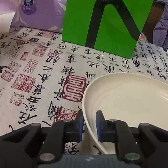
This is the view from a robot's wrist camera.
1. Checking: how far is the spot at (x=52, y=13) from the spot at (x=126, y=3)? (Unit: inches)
7.0 in
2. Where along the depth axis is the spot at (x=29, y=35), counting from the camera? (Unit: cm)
33.6 cm
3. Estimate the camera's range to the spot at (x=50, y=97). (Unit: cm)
22.4 cm
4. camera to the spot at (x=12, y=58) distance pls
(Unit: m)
0.265 m
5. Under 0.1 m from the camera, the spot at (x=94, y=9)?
no
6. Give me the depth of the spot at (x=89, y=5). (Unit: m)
0.276 m
